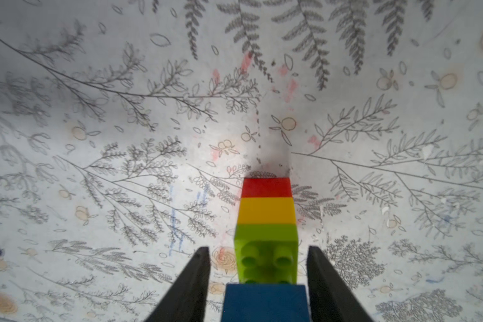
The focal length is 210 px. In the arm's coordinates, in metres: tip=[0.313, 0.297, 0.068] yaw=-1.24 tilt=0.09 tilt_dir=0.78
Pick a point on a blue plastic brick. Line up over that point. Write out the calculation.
Blue plastic brick: pixel (257, 305)
Where the gripper would land: (259, 258)
Error right in the picture ≈ 0.000 m
Error up in the picture ≈ -0.002 m
Picture right, in the arm's axes = (cos(yaw), sin(yaw)) = (cos(-1.24), sin(-1.24)) = (0.325, -0.946)
Picture up, in the arm's axes = (-sin(yaw), cos(yaw)) = (0.946, 0.325)
Move = error right × picture right + error up × picture up = 0.000 × (0.325, -0.946) + (-0.002) × (0.946, 0.325) = (-0.002, -0.001) m
New position = tip + move = (0.313, 0.297) + (-0.002, -0.001) = (0.311, 0.296) m
Length of the move = √((-0.002)² + (-0.001)²) = 0.002 m
Already lined up (within 0.02 m)? 0.002 < 0.02, so yes
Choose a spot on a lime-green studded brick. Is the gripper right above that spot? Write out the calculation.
Lime-green studded brick: pixel (266, 244)
Where the gripper would land: (259, 258)
Error right in the picture ≈ 0.003 m
Error up in the picture ≈ -0.001 m
Picture right, in the arm's axes = (cos(yaw), sin(yaw)) = (cos(-1.24), sin(-1.24)) = (0.325, -0.946)
Picture up, in the arm's axes = (-sin(yaw), cos(yaw)) = (0.946, 0.325)
Move = error right × picture right + error up × picture up = 0.003 × (0.325, -0.946) + (-0.001) × (0.946, 0.325) = (0.000, -0.003) m
New position = tip + move = (0.313, 0.297) + (0.000, -0.003) = (0.313, 0.294) m
Length of the move = √(0.000² + (-0.003)²) = 0.003 m
Lined up (within 0.02 m)? 0.003 < 0.02, so yes
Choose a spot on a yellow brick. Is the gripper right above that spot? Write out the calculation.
Yellow brick: pixel (259, 210)
Where the gripper would land: (259, 258)
Error right in the picture ≈ -0.001 m
Error up in the picture ≈ 0.003 m
Picture right, in the arm's axes = (cos(yaw), sin(yaw)) = (cos(-1.24), sin(-1.24)) = (0.325, -0.946)
Picture up, in the arm's axes = (-sin(yaw), cos(yaw)) = (0.946, 0.325)
Move = error right × picture right + error up × picture up = -0.001 × (0.325, -0.946) + 0.003 × (0.946, 0.325) = (0.003, 0.002) m
New position = tip + move = (0.313, 0.297) + (0.003, 0.002) = (0.316, 0.299) m
Length of the move = √(0.003² + 0.002²) = 0.004 m
Lined up (within 0.02 m)? 0.004 < 0.02, so yes
